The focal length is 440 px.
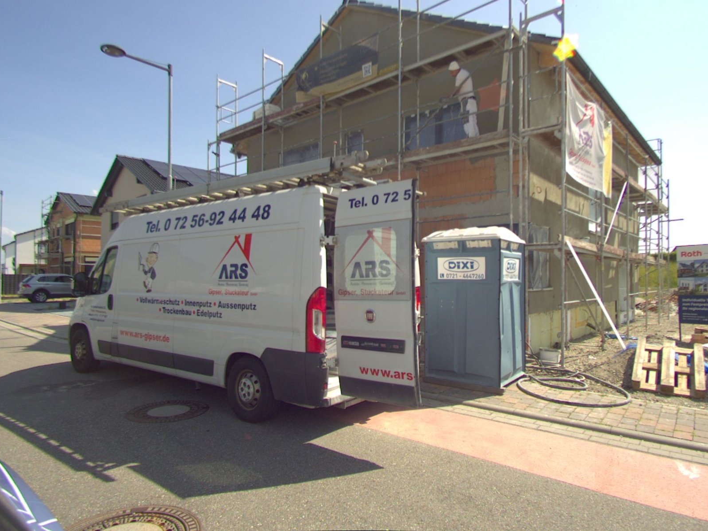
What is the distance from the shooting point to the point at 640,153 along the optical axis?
15.1 meters

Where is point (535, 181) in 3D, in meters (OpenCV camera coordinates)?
(3.74, -1.69, 9.02)

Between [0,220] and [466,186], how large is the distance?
28.7 meters

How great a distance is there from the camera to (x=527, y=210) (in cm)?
889

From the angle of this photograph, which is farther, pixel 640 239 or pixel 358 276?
pixel 640 239

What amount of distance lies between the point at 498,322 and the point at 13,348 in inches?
402

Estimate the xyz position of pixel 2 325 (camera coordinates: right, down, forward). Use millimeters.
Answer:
(-11422, 1920, 14601)

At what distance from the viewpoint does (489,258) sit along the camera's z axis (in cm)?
585

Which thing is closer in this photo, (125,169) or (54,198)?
(125,169)

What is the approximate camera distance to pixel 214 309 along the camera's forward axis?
4.86m

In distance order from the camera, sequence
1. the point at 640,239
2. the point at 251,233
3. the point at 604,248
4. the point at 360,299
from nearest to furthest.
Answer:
1. the point at 360,299
2. the point at 251,233
3. the point at 604,248
4. the point at 640,239

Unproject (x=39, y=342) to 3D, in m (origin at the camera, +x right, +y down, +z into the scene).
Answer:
(-7.34, 1.76, 10.46)

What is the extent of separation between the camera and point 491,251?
5.84m

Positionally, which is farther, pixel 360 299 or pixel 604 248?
pixel 604 248

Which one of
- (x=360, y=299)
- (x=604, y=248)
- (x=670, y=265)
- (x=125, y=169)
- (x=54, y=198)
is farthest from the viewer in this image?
(x=54, y=198)

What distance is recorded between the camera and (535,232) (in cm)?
909

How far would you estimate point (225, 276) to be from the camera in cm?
484

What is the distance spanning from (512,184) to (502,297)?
166 inches

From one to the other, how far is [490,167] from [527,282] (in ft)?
12.1

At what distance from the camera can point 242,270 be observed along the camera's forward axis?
183 inches

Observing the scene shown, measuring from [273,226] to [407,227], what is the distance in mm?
1515

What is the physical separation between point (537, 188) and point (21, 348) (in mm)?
11591

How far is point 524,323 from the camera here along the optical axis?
660 cm
